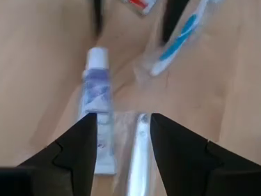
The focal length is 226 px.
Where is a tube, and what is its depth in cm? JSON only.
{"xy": [97, 94], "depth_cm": 17.6}
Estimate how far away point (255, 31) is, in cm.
26.3
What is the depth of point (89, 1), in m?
0.229
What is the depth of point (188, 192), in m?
0.069
